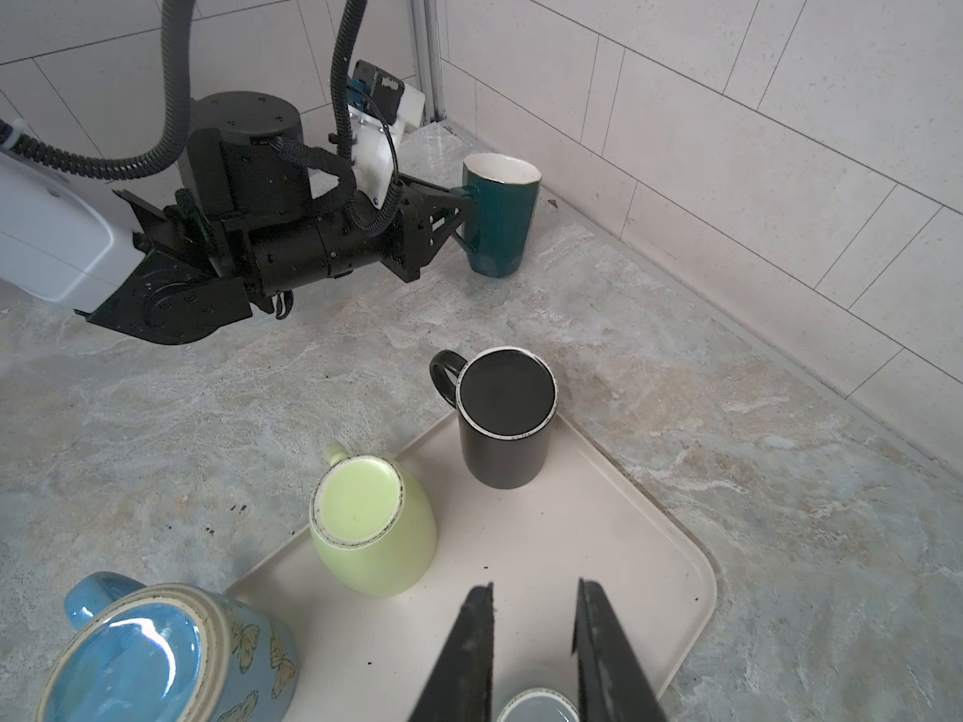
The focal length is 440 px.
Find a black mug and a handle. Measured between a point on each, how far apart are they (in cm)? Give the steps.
Black mug: pixel (501, 388), depth ≈ 34.8 cm
Handle: pixel (105, 585), depth ≈ 25.6 cm
Difference in the image plane ≈ 24.4 cm
Depth difference = 34.8 - 25.6 = 9.2 cm
Distance = √(difference in the image plane² + depth difference²) = √(24.4² + 9.2²) = 26.1 cm
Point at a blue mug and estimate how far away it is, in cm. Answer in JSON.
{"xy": [171, 654], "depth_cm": 22.5}
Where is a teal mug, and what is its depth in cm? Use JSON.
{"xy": [501, 220], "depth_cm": 47.0}
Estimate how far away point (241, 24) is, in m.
0.531
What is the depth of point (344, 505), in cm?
28.1
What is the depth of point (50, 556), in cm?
34.6
